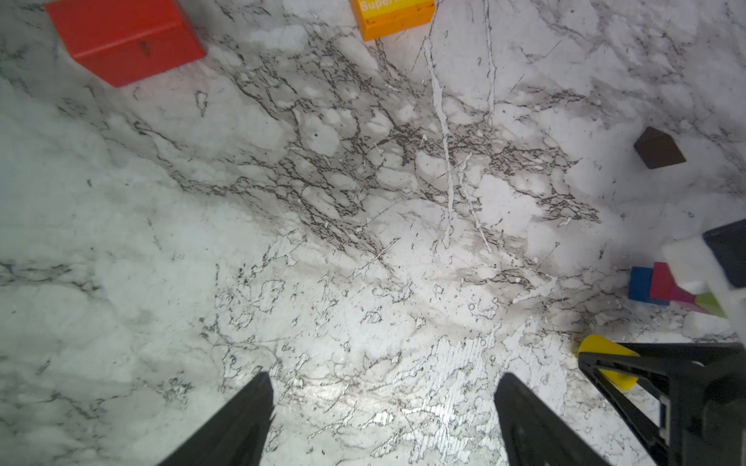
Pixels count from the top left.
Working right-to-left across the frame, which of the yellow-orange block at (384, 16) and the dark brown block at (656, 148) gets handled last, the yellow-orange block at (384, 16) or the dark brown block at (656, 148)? the yellow-orange block
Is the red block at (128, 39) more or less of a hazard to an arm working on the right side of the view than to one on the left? less
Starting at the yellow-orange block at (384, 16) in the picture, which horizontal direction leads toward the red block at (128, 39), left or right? left
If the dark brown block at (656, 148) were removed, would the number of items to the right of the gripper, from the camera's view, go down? yes
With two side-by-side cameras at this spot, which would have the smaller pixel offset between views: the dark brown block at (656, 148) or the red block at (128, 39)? the dark brown block
